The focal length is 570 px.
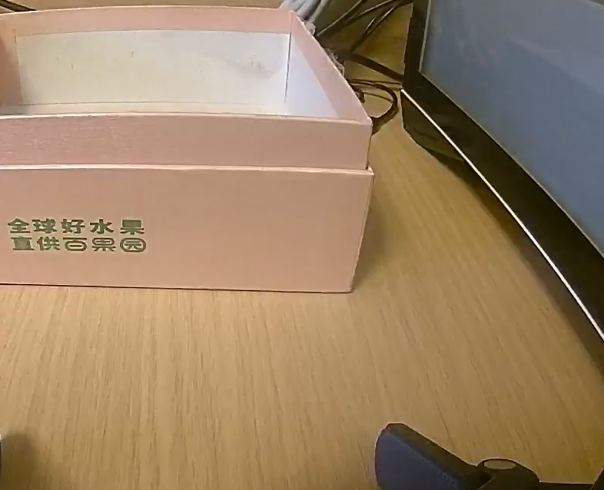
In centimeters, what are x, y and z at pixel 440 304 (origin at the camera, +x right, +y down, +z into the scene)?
(5.7, 2.3, 22.9)

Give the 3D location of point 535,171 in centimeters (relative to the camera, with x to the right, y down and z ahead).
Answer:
(10.5, -3.3, 24.2)

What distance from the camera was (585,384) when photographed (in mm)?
200

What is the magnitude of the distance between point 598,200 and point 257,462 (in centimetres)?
15.5

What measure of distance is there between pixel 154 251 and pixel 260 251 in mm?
39

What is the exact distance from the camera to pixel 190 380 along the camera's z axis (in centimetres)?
17.8

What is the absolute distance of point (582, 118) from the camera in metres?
0.21

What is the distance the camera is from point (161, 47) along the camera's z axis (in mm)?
347

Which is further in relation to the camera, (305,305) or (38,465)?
(305,305)

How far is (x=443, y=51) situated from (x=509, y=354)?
195 mm

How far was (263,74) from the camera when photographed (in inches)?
14.41

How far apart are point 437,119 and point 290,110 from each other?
0.304 ft

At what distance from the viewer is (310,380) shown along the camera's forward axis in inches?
7.31

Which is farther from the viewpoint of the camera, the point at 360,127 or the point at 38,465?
the point at 360,127

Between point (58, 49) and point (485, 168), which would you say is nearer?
point (485, 168)

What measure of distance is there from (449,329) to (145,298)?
116 millimetres

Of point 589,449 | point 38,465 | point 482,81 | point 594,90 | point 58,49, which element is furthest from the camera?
point 58,49

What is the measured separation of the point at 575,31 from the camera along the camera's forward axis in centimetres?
20.8

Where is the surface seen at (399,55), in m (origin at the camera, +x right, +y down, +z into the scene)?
(0.080, -0.147, 0.433)

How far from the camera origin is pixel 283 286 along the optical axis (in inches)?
8.72

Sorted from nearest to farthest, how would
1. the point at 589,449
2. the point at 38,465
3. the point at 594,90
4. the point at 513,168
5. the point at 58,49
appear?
1. the point at 38,465
2. the point at 589,449
3. the point at 594,90
4. the point at 513,168
5. the point at 58,49

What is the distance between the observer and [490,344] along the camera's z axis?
213 millimetres

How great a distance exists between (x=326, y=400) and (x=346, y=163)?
7.9 cm
